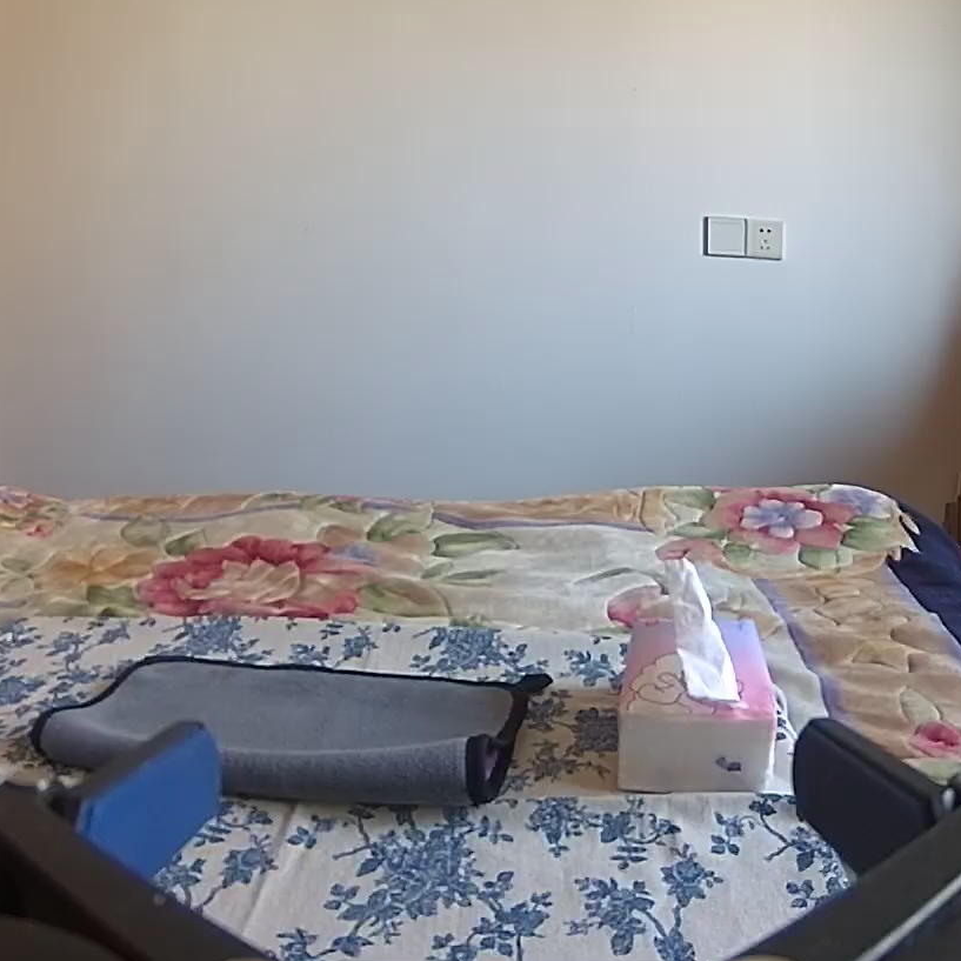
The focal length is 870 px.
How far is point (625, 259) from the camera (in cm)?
174.5
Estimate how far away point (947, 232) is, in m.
1.664
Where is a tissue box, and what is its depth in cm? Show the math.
Pixel: (678, 740)
Opposite edges: (619, 705), (774, 705)
Size in pixels = 774 - 619 = 155 px
True size ≈ 8.8 cm
Depth = focal length × true size / size in pixels = 870 × 8.8 / 155 = 49.4 cm
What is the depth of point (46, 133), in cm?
172.9
